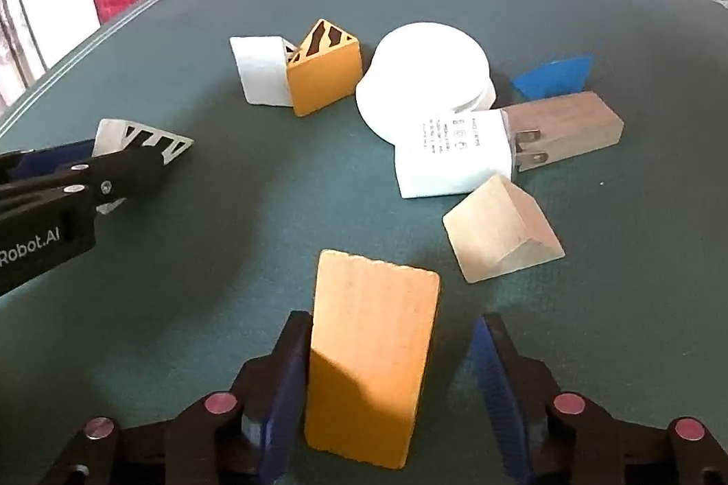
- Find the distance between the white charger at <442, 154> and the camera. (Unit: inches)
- 6.0 in.
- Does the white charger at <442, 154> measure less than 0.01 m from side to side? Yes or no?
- No.
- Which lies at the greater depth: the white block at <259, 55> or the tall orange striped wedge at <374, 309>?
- The white block.
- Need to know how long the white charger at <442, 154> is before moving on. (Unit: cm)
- 4.3 cm.
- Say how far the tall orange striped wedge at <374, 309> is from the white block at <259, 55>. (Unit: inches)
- 5.8 in.
